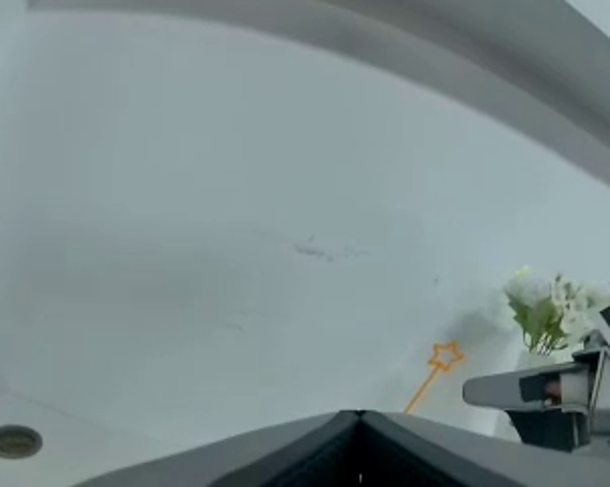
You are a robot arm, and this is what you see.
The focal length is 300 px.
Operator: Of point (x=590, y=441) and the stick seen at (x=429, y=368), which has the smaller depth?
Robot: Point (x=590, y=441)
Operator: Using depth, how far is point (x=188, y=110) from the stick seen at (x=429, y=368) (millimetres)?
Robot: 470 millimetres
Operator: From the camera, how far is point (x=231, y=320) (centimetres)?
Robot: 35.9 centimetres
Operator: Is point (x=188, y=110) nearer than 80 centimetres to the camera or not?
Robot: Yes
